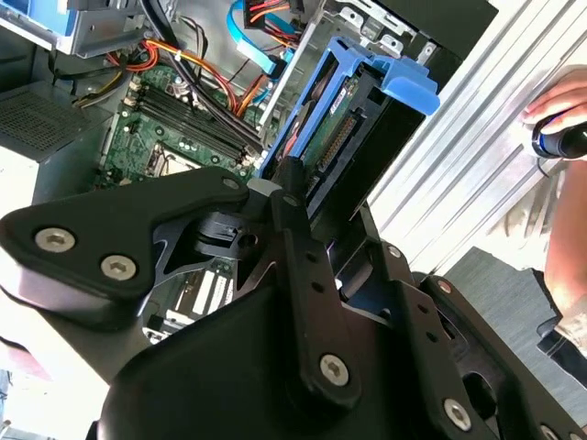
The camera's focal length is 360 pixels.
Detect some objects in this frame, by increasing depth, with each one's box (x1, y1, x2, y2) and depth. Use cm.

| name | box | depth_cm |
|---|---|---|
| orange wire bundle | [145, 39, 238, 111] | 32.1 |
| orange wire bundle | [237, 74, 265, 116] | 36.2 |
| orange wire bundle | [106, 43, 159, 72] | 37.1 |
| green motherboard | [95, 66, 256, 323] | 44.8 |

